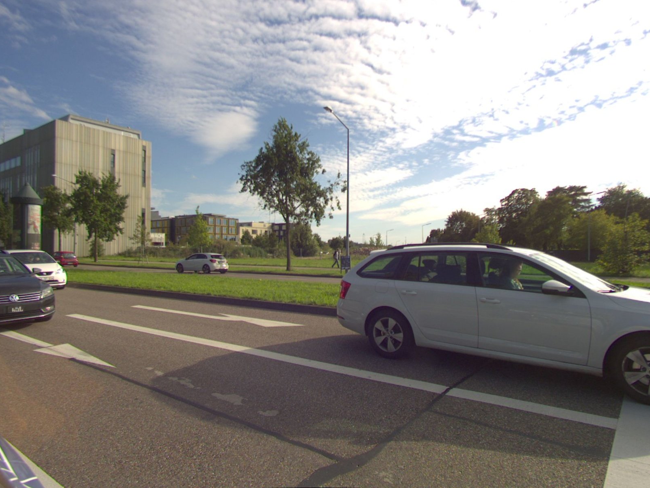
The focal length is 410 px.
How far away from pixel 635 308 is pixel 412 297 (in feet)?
7.20

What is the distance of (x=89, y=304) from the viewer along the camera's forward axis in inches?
440

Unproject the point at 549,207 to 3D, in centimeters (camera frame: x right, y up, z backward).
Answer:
(4194, 673, -7677)

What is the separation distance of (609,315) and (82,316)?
32.1 feet

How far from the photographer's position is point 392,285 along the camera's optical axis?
17.4ft

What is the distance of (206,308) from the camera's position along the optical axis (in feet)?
32.4

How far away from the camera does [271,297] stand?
10.1 metres

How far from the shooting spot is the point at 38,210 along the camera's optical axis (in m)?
24.8

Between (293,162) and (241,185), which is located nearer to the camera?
(293,162)

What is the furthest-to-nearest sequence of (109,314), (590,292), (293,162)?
(293,162) > (109,314) > (590,292)

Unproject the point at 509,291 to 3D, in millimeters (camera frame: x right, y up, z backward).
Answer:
(2016, -508, -4472)

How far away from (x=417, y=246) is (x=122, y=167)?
280 feet

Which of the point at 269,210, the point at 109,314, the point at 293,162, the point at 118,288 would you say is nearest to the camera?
the point at 109,314

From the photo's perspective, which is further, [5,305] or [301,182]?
[301,182]

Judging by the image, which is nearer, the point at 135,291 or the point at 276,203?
the point at 135,291

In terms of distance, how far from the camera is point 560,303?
4135 mm

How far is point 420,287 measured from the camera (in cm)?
506

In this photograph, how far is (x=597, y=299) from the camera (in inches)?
159

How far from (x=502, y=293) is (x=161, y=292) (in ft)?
35.2

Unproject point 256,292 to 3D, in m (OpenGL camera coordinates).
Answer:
(-1.93, -1.32, -11.31)

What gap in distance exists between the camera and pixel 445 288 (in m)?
4.86

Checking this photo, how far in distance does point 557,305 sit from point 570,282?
3.50 ft

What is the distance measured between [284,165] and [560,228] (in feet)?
216
